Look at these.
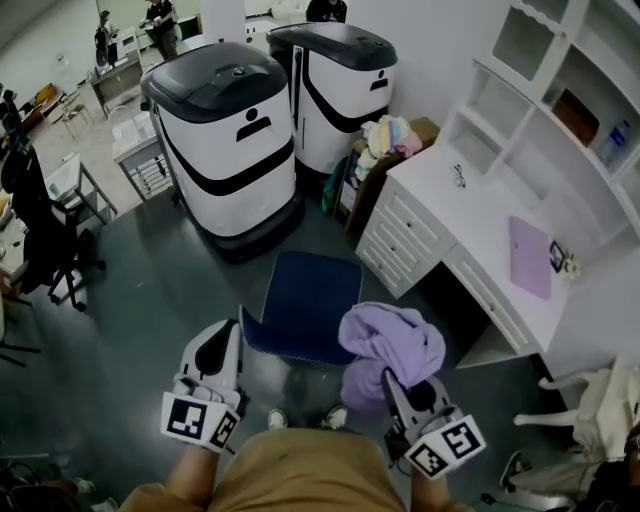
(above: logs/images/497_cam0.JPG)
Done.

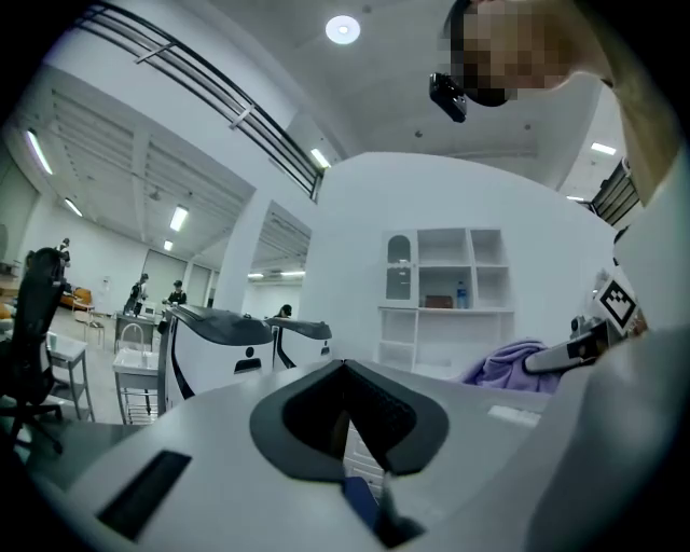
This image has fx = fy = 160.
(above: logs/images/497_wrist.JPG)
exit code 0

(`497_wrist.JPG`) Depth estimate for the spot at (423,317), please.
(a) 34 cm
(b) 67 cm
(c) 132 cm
(c) 132 cm
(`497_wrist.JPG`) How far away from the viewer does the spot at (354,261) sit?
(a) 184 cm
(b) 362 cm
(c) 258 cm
(a) 184 cm
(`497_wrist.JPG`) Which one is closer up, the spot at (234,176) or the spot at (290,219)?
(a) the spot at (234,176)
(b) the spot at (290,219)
(a) the spot at (234,176)
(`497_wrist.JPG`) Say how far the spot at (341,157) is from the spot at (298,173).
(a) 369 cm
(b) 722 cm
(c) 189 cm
(c) 189 cm
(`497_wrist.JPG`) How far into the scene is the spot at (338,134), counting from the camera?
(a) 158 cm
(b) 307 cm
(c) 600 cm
(b) 307 cm
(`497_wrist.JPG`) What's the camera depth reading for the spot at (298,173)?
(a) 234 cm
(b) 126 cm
(a) 234 cm
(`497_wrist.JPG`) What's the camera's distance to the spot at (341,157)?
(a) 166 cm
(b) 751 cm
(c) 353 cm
(c) 353 cm
